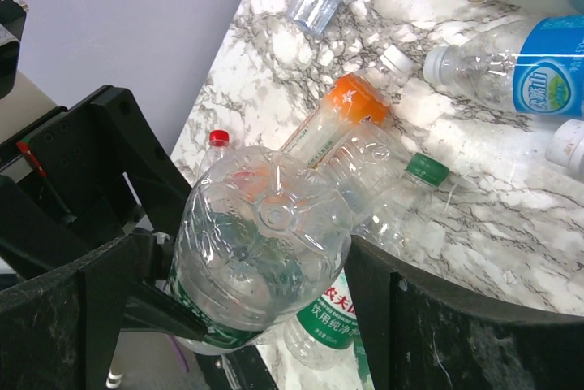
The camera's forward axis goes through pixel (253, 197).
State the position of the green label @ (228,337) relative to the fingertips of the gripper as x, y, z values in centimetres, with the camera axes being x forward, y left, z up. 2.0, 0.5, -4.9
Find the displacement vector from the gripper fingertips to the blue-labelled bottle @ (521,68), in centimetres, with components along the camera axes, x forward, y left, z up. 8.4, -18.8, 10.5
